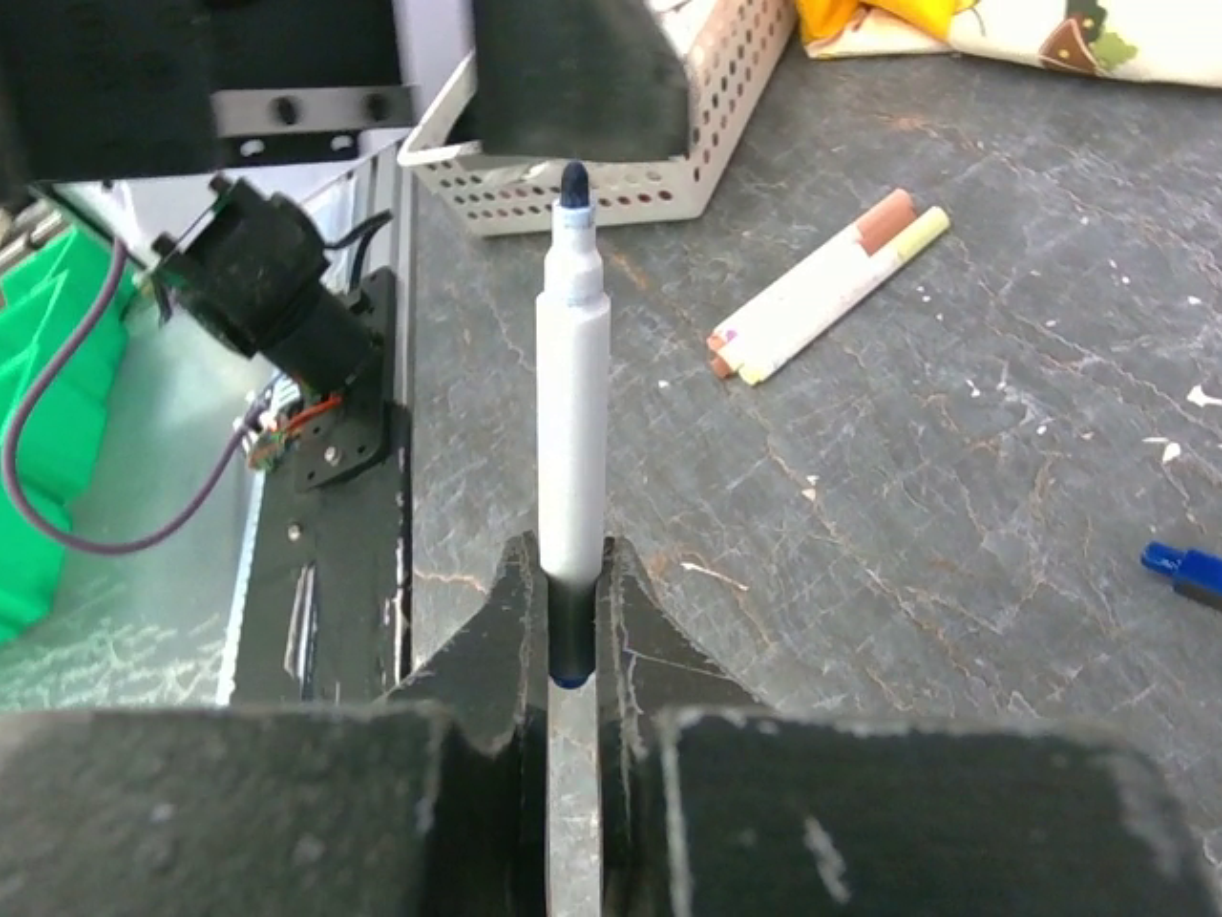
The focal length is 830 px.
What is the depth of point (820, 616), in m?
0.318
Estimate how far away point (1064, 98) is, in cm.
40.4
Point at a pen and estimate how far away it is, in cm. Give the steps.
Position in the image: (571, 304)
Endpoints: (573, 163), (573, 686)
Size in the image = 686 - 163 = 523 px
Physical size ≈ 5.9 cm
Distance = focal length × physical size / size in the image = 830 × 5.9 / 523 = 9.4 cm
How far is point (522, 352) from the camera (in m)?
0.504
